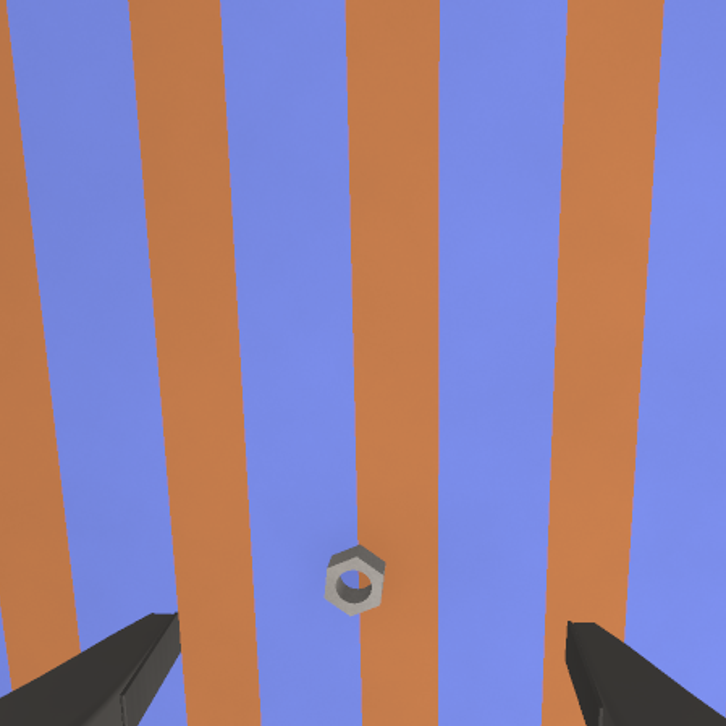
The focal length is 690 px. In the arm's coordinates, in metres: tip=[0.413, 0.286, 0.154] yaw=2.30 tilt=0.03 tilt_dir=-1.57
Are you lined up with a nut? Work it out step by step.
Nut: at (348, 594)
Going straight down, the gripper lands at: (390, 529)
Offset right in the image: about -0.012 m
Offset up in the image: about -0.019 m
Image right, in the arm's axes = (cos(yaw), sin(yaw)) = (cos(2.30), sin(2.30)) = (-0.666, 0.746)
Image up, in the arm's axes = (-sin(yaw), cos(yaw)) = (-0.746, -0.666)
Move = offset right * image right + offset up * image up = -0.012 * (-0.666, 0.746) + (-0.019) * (-0.746, -0.666) = (0.022, 0.004) m
New position = tip + move = (0.413, 0.286) + (0.022, 0.004) = (0.435, 0.290) m
Length of the move = sqrt(0.022^2 + 0.004^2) = 0.022 m
Lined up (within 0.02 m)? 0.022 >= 0.02, so no
